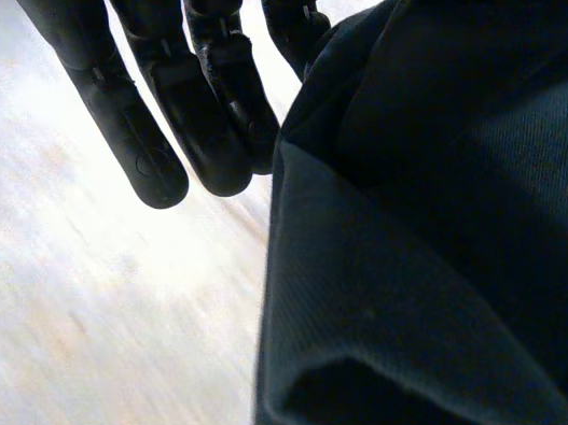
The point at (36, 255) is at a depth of 24 in.
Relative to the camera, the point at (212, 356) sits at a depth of 21 in.
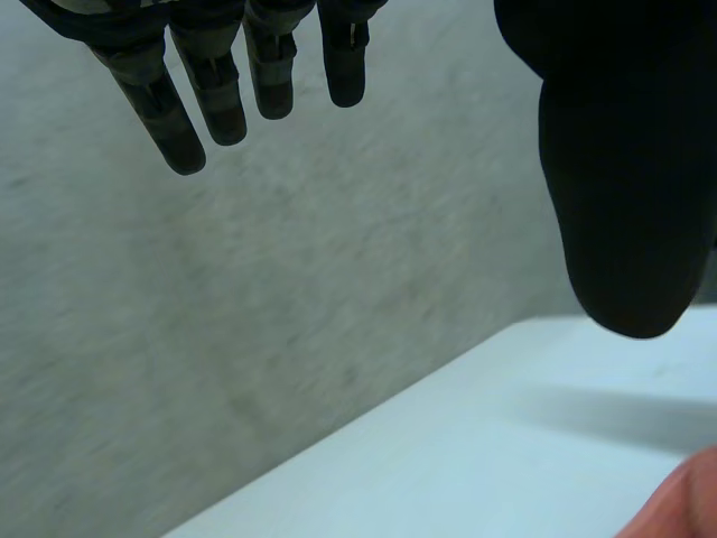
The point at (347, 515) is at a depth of 18 in.
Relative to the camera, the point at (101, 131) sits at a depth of 24 in.
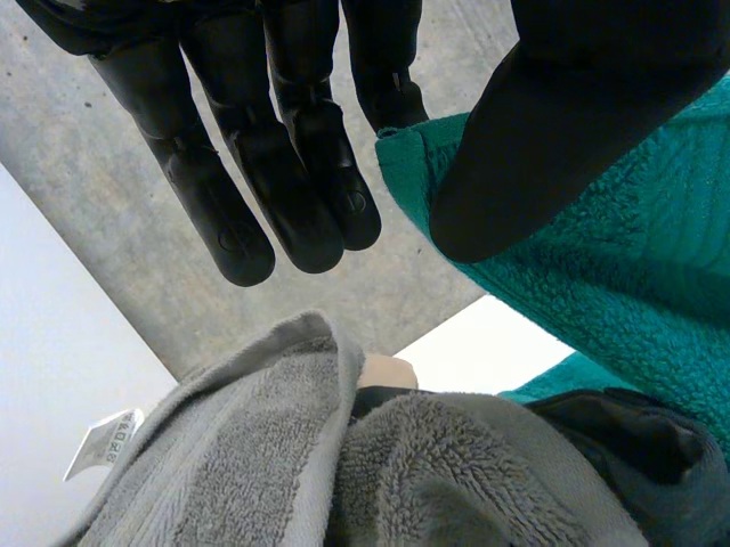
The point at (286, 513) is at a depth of 7 in.
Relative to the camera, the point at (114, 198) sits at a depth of 22 in.
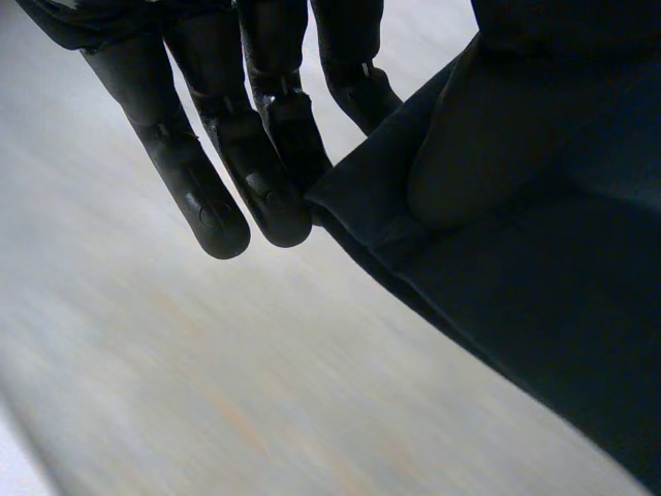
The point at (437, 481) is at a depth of 17 in.
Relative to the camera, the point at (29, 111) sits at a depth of 33 in.
